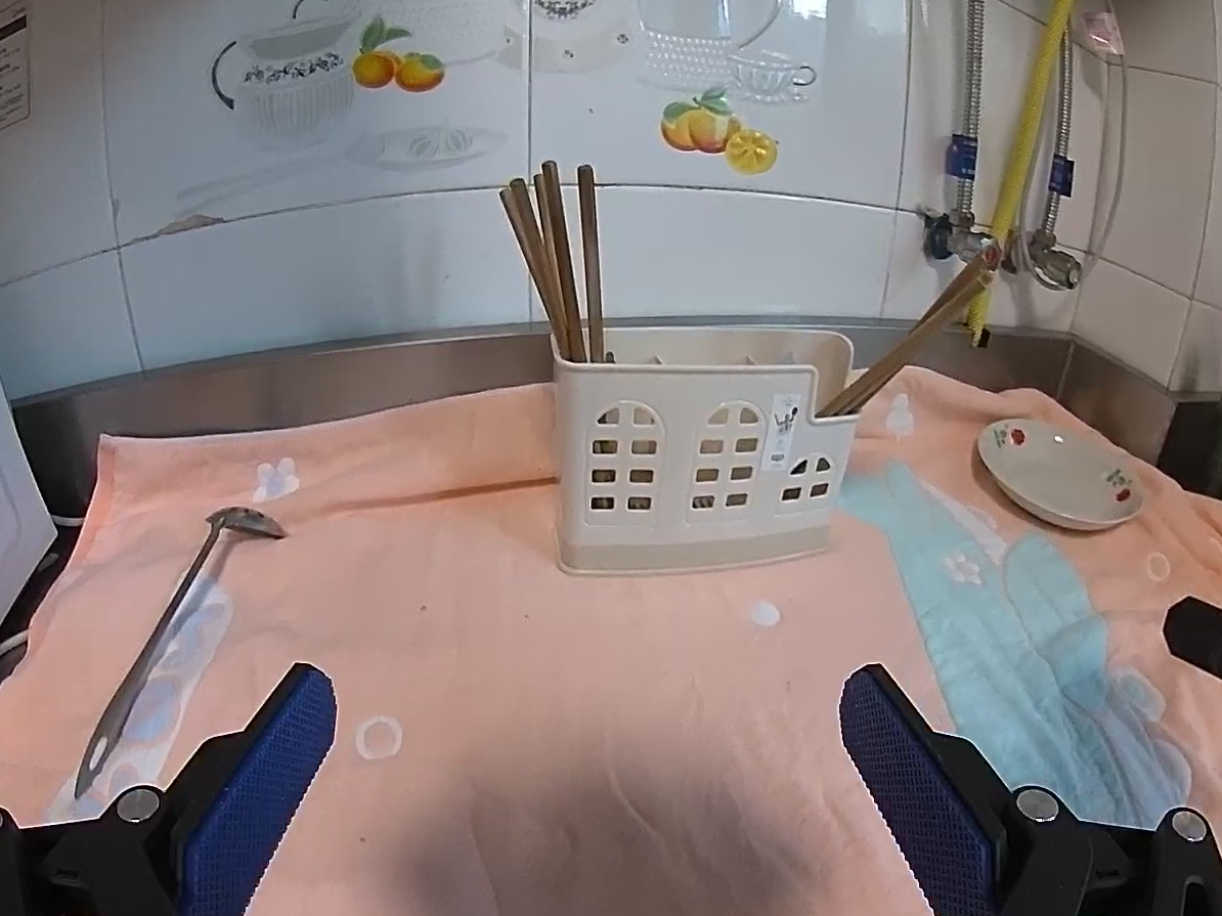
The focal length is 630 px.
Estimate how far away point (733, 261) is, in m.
0.482
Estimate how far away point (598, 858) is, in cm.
23.8
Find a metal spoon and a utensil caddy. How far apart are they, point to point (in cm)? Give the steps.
Metal spoon: at (249, 521), depth ~ 38.7 cm
Utensil caddy: at (697, 456), depth ~ 36.1 cm
Gap across the image ~ 29.7 cm
Depth gap = 38.7 - 36.1 = 2.6 cm
Total distance = sqrt(gap across the image**2 + depth gap**2) = sqrt(29.7**2 + 2.6**2) = 29.8 cm
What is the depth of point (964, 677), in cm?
31.8
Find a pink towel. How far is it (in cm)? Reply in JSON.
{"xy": [590, 822], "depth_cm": 25.4}
